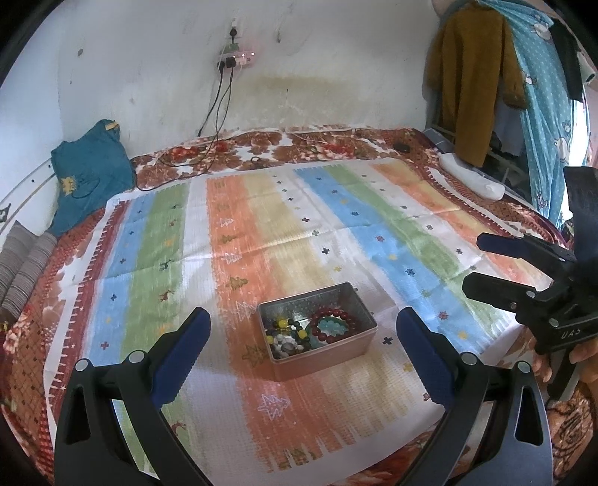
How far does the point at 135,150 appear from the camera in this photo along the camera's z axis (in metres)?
0.835

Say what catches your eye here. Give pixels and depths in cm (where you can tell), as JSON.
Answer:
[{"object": "red-brown floral bedspread", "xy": [299, 144], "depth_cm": 96.9}, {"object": "pale turquoise bead bracelet", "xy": [333, 326]}]

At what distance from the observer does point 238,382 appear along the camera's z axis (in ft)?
0.857

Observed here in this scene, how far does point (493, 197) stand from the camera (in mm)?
738

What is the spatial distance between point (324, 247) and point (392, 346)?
0.827 ft

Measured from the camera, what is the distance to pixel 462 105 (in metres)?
0.806

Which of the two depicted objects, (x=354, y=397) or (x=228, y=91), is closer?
(x=354, y=397)

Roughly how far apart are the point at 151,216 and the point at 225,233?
26.3cm

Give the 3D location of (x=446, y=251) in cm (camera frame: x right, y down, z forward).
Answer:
(35.9, 1.3, 49.7)

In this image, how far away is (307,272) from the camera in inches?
17.17

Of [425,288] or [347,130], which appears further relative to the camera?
[347,130]

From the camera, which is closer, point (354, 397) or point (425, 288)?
point (354, 397)

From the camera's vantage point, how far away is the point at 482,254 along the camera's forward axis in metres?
0.493

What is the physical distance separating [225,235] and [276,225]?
0.400ft

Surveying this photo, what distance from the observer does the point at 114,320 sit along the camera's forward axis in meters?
0.302

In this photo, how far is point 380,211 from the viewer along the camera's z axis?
2.050ft

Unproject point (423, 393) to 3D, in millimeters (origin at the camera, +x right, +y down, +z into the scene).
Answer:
(168, 205, 240)

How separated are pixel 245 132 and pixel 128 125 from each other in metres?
0.613
